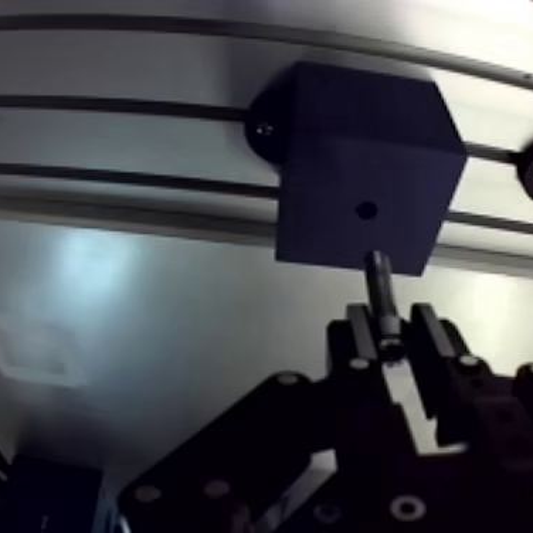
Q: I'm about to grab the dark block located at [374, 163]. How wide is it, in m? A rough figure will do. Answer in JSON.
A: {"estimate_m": 0.07}
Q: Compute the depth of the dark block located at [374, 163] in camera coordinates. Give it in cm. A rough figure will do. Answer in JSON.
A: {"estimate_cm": 22}
